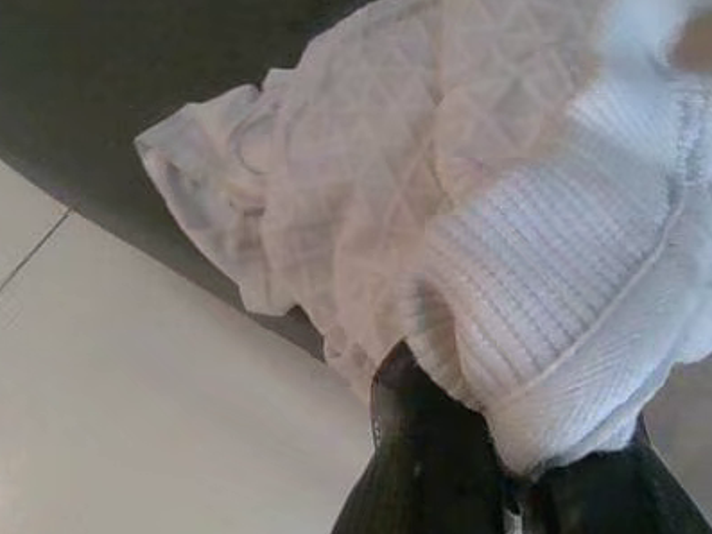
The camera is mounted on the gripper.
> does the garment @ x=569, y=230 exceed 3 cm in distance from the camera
yes
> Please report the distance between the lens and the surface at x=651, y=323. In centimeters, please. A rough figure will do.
Close to 7 cm.
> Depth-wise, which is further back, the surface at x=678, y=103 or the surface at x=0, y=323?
The surface at x=0, y=323 sits farther back.
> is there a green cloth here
no
